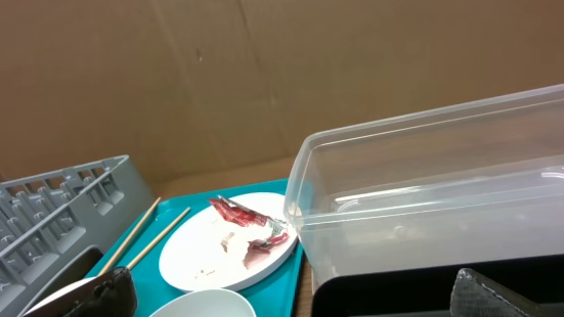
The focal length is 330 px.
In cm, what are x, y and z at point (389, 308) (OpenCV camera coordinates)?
(9.1, 12.7, 27.5)

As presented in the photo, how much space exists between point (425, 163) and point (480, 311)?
0.359 metres

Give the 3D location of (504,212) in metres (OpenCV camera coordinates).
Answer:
(0.159, 0.038, 0.231)

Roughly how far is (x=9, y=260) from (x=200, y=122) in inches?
14.11

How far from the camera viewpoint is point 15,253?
0.397m

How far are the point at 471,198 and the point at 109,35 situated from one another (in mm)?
630

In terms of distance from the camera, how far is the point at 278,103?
605 mm

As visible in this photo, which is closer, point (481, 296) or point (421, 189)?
point (481, 296)

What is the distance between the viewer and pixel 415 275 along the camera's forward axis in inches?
10.17

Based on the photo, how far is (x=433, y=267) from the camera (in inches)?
10.05

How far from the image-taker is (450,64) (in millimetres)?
522

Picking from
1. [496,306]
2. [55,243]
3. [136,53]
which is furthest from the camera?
[136,53]

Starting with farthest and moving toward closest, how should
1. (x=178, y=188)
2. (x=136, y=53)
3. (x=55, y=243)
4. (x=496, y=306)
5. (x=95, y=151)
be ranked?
(x=95, y=151)
(x=178, y=188)
(x=136, y=53)
(x=55, y=243)
(x=496, y=306)

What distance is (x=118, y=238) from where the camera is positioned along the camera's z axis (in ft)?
1.685

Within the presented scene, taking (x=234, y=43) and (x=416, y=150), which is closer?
(x=416, y=150)

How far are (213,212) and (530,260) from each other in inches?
14.99

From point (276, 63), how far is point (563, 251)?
46.1 cm

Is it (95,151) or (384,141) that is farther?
(95,151)

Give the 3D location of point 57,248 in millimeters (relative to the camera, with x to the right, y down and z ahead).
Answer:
(-297, 120, 444)

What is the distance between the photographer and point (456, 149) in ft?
1.302

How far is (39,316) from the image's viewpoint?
0.214 ft

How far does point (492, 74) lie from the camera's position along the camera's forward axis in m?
0.517
